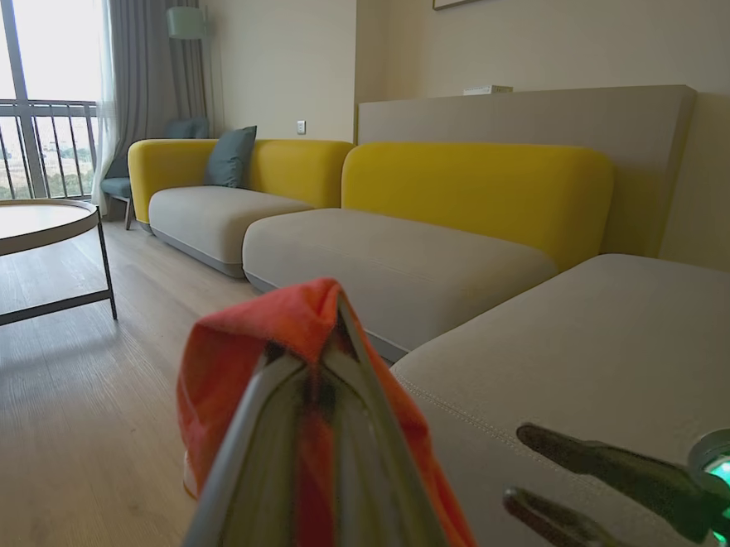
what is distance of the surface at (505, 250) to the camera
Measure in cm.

~127.1 cm

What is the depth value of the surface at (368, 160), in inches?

~74.0 in

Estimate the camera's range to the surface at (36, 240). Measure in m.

~0.960 m

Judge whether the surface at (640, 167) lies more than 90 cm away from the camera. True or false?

True

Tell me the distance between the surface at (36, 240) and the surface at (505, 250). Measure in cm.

~130.3 cm

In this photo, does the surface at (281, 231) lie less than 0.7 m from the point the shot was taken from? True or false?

False

